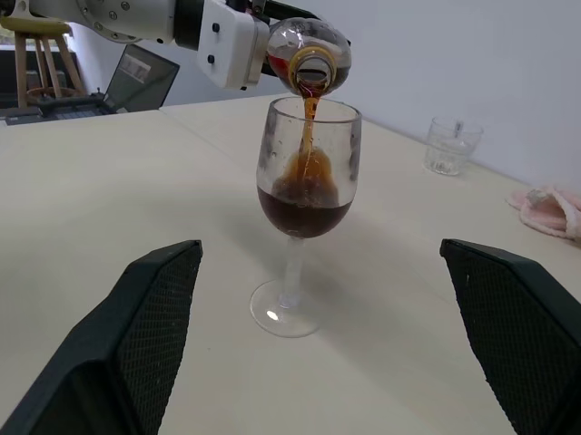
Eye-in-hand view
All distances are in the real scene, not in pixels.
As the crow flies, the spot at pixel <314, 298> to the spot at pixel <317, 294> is 0.7 cm.
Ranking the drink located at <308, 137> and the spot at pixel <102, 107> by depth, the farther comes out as the spot at pixel <102, 107>.
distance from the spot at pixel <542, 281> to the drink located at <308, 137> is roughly 16.9 cm
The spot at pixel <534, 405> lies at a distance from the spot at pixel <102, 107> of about 124.9 cm.
